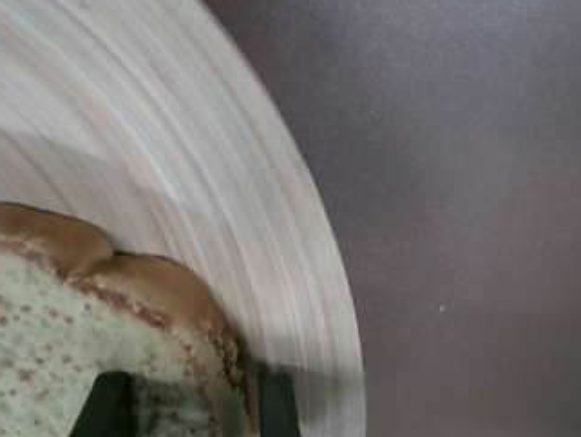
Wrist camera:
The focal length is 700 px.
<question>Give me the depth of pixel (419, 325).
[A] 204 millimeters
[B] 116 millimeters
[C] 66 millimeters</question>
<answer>A</answer>
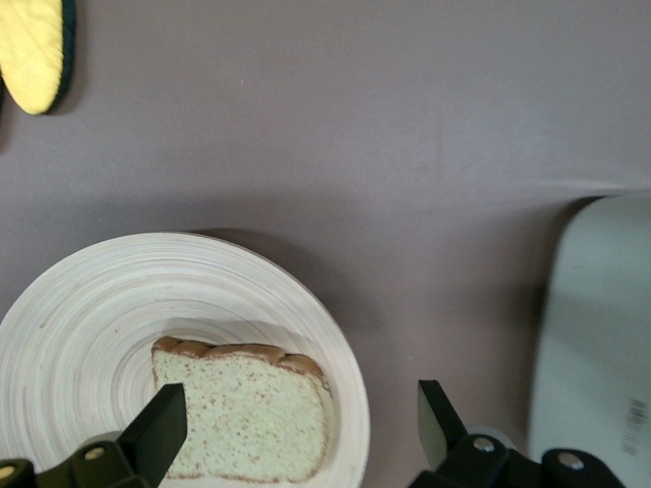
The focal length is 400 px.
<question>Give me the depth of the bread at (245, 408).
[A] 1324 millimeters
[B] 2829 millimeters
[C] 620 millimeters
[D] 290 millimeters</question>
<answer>D</answer>
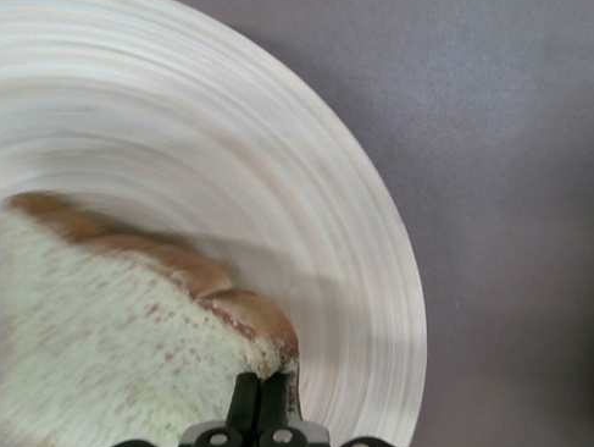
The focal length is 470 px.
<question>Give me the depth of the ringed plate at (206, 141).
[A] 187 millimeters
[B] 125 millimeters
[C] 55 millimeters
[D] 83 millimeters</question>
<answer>A</answer>
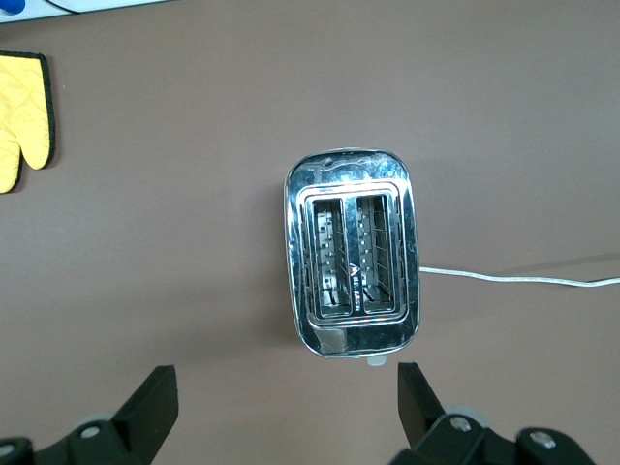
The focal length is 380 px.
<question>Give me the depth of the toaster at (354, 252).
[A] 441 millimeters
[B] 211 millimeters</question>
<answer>A</answer>
